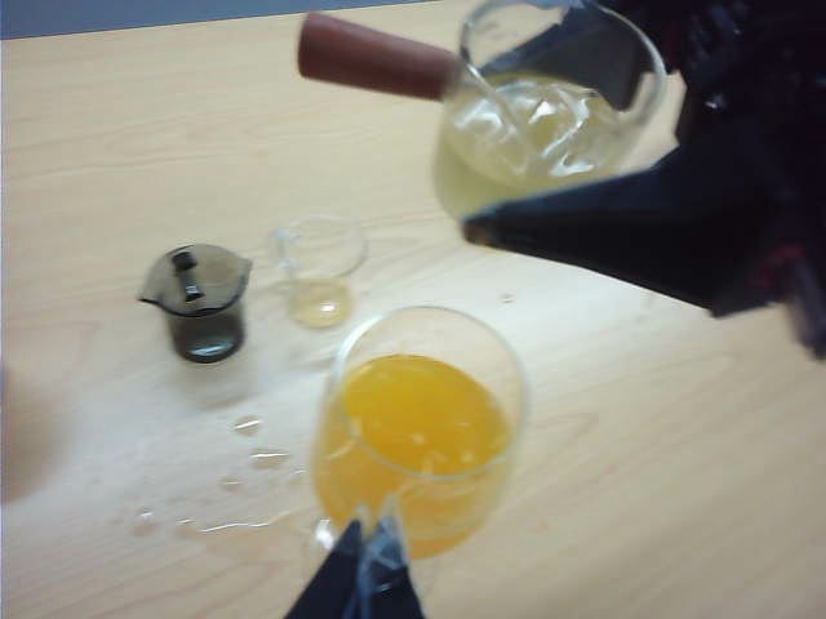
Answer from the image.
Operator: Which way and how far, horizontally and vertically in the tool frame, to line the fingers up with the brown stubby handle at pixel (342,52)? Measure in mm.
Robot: 16mm left; 62mm up.
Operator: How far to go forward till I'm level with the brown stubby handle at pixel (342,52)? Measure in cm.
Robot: 12.1cm.
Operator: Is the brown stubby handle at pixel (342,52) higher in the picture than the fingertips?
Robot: Yes.
